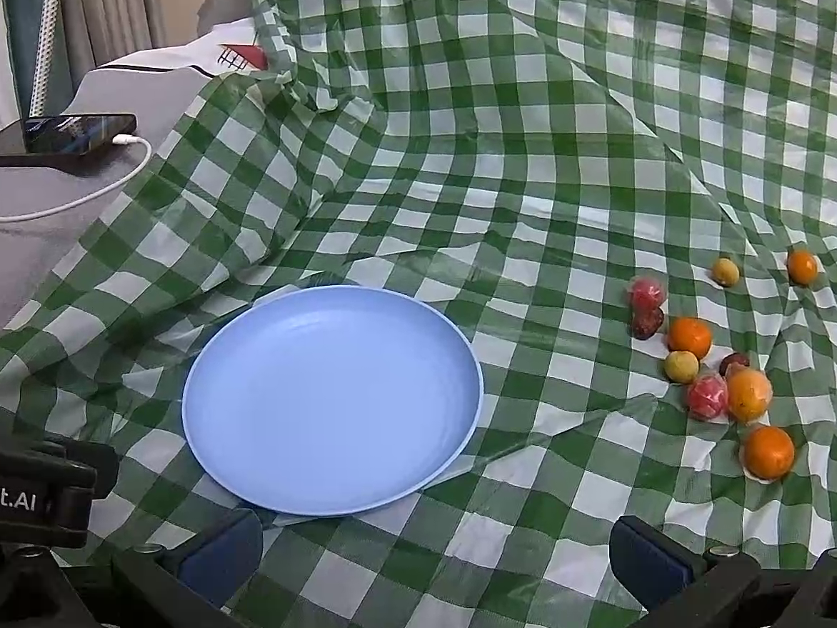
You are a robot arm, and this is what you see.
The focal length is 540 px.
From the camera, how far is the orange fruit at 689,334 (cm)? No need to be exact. 40
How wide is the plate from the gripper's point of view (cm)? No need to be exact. 20
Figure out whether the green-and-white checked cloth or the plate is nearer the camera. plate
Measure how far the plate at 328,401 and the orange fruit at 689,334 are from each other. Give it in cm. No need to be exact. 29
